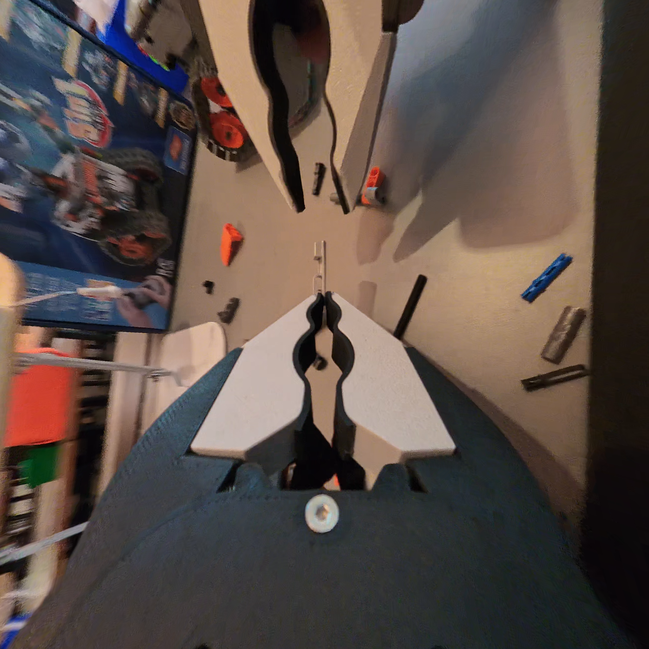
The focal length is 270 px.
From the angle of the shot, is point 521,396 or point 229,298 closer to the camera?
point 521,396

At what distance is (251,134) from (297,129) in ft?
0.51

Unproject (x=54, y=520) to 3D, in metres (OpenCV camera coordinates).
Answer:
(-1.279, 0.928, 1.292)

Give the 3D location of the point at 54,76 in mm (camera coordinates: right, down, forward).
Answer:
(-278, -254, 280)

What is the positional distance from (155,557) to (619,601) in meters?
0.15

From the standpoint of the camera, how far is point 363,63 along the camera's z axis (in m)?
0.10

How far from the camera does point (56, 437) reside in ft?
4.23

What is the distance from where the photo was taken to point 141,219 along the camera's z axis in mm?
348

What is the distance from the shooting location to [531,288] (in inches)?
4.89

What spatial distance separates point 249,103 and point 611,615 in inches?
9.24

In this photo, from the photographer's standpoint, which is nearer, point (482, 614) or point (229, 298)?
point (482, 614)

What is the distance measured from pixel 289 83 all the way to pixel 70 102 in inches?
12.59

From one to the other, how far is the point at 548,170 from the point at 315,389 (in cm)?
18.5

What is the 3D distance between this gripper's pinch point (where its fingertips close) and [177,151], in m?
0.36

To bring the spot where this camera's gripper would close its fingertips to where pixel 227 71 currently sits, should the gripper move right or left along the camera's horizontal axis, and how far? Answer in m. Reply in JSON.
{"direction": "left", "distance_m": 0.040}

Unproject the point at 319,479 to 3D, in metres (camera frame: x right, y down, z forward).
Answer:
(-0.003, 0.101, 0.178)

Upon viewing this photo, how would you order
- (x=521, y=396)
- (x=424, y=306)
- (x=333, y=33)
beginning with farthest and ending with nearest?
(x=424, y=306)
(x=521, y=396)
(x=333, y=33)

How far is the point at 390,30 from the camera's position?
0.09m

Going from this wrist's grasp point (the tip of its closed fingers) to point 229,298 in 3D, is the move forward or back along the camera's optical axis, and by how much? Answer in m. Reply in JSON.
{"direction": "forward", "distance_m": 0.143}

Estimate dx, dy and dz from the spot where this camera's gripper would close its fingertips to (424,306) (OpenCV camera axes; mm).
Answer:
(59, 5, 8)

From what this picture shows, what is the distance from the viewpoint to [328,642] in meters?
0.04

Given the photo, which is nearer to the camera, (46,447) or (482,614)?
(482,614)

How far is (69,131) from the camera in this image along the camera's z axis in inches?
11.52

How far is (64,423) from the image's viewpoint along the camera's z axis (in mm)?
1307

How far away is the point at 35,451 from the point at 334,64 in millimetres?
1969

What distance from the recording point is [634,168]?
0.325 feet

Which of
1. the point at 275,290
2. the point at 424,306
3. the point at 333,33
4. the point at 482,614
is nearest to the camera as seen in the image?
the point at 482,614
